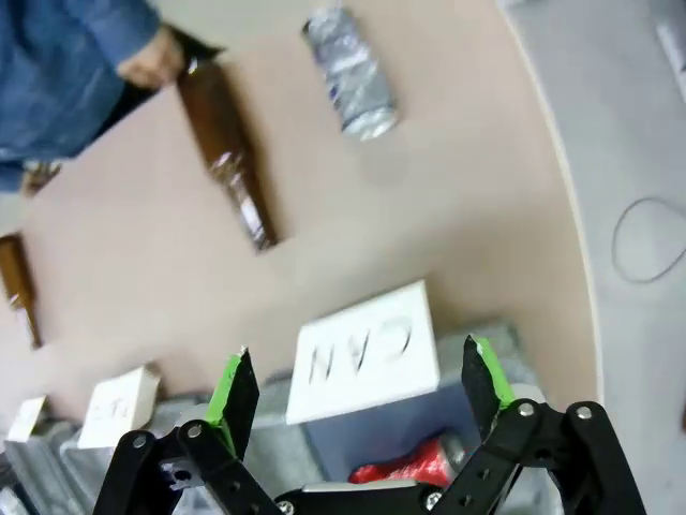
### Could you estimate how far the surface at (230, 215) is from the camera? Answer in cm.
It's roughly 39.1 cm from the lens.

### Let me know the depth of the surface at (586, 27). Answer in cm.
The depth is 85.8 cm.

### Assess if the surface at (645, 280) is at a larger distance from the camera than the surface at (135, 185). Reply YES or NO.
YES

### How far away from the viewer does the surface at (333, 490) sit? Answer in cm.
Roughly 7.6 cm from the viewpoint.

